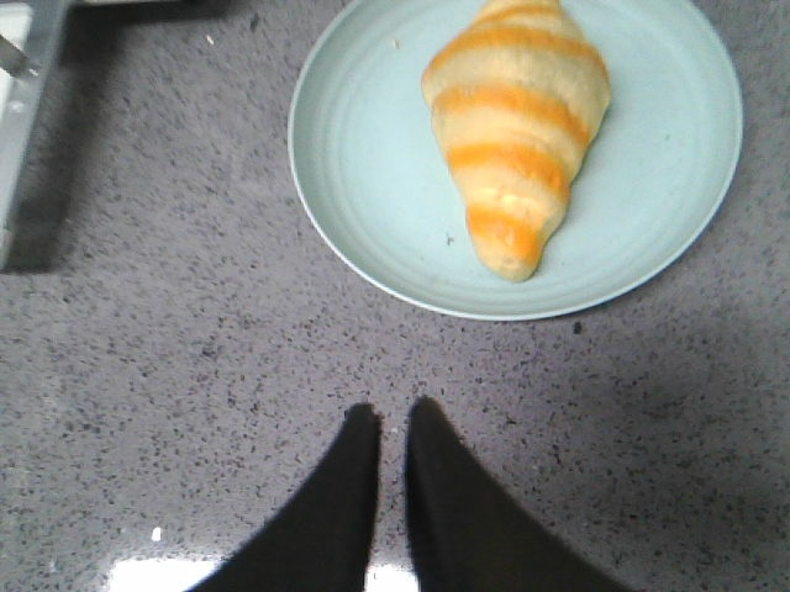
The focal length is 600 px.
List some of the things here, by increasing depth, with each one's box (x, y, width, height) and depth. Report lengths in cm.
- toy croissant: [422, 0, 189, 281]; 25.0 cm
- light blue plate: [289, 0, 453, 319]; 29.9 cm
- metal frame: [0, 0, 74, 269]; 31.8 cm

